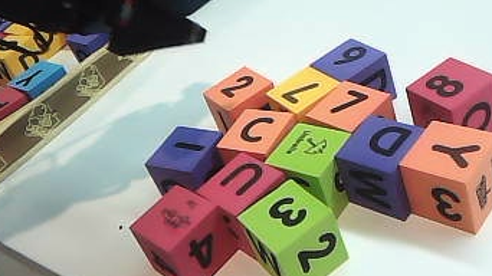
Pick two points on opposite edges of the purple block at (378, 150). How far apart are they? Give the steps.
Actual size ~ 6.8 cm
Edges: (368, 207), (384, 118)
Size in the image = sqrt((384 - 368)**2 + (207 - 118)**2) = 90 px
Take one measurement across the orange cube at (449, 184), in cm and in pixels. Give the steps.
Actual size ~ 6.9 cm
Edges: (438, 221), (467, 127)
Size in the image = sqrt((467 - 438)**2 + (221 - 127)**2) = 98 px
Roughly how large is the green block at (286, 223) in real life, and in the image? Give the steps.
Actual size ~ 6.9 cm
Edges: (265, 196), (326, 275)
Size in the image = sqrt((326 - 265)**2 + (275 - 196)**2) = 100 px
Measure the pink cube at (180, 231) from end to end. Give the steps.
Actual size ~ 6.7 cm
Edges: (154, 205), (217, 268)
Size in the image = sqrt((217 - 154)**2 + (268 - 205)**2) = 89 px
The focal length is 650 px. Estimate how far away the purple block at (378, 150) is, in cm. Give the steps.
Depth = focal length * actual size / size in the image = 650 * 6.8 / 90 = 49.1 cm
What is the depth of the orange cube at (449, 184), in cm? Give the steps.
Depth = focal length * actual size / size in the image = 650 * 6.9 / 98 = 45.8 cm
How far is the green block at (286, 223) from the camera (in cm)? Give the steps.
Depth = focal length * actual size / size in the image = 650 * 6.9 / 100 = 44.9 cm
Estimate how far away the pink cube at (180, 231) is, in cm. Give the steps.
Depth = focal length * actual size / size in the image = 650 * 6.7 / 89 = 48.9 cm
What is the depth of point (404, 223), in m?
0.478
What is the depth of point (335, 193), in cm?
49.5
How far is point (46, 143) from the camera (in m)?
0.725
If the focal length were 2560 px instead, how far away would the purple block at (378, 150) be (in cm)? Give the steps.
Depth = focal length * actual size / size in the image = 2560 * 6.8 / 90 = 193.4 cm
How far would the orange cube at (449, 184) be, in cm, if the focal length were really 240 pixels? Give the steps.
Depth = focal length * actual size / size in the image = 240 * 6.9 / 98 = 16.9 cm
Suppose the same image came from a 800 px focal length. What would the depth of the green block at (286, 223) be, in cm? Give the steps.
Depth = focal length * actual size / size in the image = 800 * 6.9 / 100 = 55.2 cm
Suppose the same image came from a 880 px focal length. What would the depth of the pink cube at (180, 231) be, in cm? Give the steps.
Depth = focal length * actual size / size in the image = 880 * 6.7 / 89 = 66.2 cm
